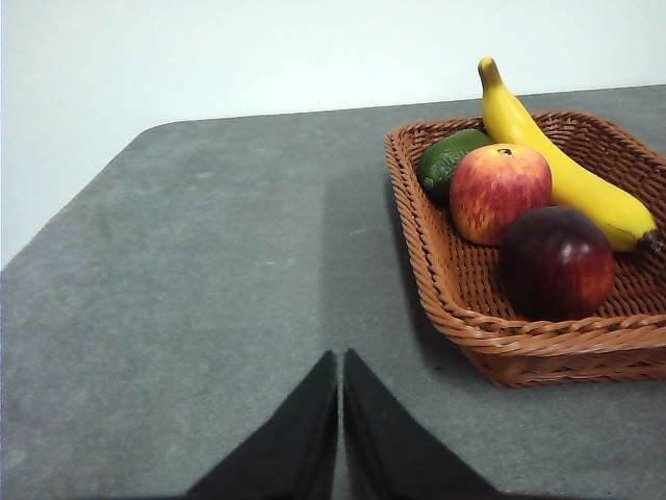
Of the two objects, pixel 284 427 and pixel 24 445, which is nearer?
pixel 284 427

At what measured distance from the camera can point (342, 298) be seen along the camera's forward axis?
0.331 m

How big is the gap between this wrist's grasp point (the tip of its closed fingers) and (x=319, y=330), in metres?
0.183

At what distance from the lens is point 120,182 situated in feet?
1.740

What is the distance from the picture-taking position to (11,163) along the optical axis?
723 millimetres

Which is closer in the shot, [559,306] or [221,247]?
[559,306]

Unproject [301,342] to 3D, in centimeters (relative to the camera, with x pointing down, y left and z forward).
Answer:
(5.8, 2.5, 29.7)

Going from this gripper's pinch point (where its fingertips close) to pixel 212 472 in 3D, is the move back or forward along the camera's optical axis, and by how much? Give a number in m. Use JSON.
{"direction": "back", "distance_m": 0.050}

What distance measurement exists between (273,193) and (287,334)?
0.213 meters

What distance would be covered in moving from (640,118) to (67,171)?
0.811 metres

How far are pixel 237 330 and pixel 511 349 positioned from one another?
175mm

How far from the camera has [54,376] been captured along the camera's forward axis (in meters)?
0.285

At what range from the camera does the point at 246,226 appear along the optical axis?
425 millimetres

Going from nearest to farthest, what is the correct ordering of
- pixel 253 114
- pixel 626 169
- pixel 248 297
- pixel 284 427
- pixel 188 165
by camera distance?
pixel 284 427 < pixel 248 297 < pixel 626 169 < pixel 188 165 < pixel 253 114

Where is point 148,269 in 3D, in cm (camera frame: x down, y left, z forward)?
(1.5, 15.3, 37.7)

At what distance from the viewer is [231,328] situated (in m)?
0.311

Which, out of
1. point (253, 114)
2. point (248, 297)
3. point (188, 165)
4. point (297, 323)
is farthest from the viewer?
point (253, 114)

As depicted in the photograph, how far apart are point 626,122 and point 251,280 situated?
507 millimetres

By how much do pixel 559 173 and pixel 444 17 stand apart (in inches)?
15.35

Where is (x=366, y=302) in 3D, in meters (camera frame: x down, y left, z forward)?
(0.036, -0.018, 0.324)

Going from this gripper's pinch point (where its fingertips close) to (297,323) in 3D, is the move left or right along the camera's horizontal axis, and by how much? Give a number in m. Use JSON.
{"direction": "left", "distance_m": 0.030}

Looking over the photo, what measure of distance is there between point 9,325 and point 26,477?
13.9cm

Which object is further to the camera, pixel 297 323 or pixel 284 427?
pixel 297 323

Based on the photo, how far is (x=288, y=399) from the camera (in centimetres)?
9.6

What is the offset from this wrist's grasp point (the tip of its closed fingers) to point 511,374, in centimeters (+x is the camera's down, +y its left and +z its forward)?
(3.3, -8.6, 11.8)

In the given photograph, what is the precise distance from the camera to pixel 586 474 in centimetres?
21.3

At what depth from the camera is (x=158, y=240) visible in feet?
1.360
